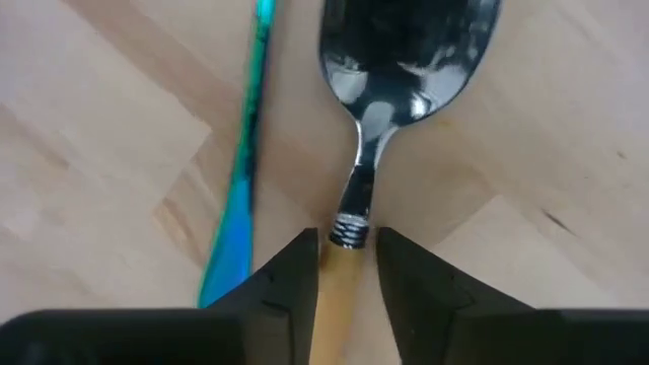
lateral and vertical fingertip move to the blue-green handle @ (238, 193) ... Left 0.038m and up 0.014m
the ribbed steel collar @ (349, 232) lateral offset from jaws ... Left 0.002m
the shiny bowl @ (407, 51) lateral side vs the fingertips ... Right
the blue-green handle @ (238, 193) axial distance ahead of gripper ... 0.006m
